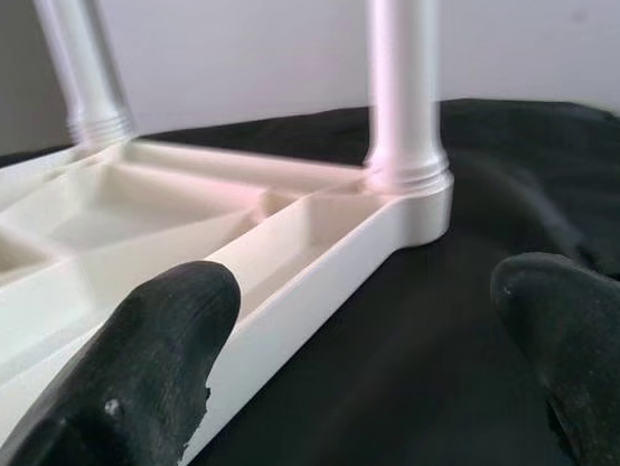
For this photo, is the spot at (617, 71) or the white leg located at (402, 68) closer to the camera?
The white leg located at (402, 68).
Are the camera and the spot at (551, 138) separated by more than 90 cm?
No.
